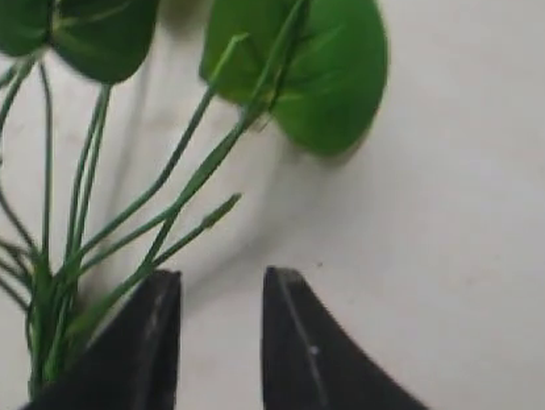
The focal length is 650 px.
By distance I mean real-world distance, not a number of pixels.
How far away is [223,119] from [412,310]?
0.105m

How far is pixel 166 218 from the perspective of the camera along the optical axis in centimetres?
26.4

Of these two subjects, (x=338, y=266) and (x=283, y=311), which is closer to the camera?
(x=283, y=311)

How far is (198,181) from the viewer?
0.250 meters

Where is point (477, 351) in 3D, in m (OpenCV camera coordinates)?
(0.069, 0.049, 0.234)

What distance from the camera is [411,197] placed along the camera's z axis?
247 millimetres

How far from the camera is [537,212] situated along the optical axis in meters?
0.234

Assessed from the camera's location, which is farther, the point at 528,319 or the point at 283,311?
the point at 528,319

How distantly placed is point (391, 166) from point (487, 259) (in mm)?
46

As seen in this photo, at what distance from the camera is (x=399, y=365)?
240mm

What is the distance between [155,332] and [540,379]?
6.86 inches

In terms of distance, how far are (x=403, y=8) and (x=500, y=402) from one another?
147 mm

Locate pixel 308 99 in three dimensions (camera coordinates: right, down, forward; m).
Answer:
(0.014, -0.041, 0.252)

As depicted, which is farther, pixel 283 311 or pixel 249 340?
pixel 249 340

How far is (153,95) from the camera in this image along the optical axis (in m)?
0.282

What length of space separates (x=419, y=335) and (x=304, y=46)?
0.116 meters

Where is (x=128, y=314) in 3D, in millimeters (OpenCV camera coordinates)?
(-22, 16, 98)

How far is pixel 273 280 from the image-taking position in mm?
114

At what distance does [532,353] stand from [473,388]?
2.2 centimetres

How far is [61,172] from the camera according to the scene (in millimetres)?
291

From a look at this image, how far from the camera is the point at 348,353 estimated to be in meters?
0.090
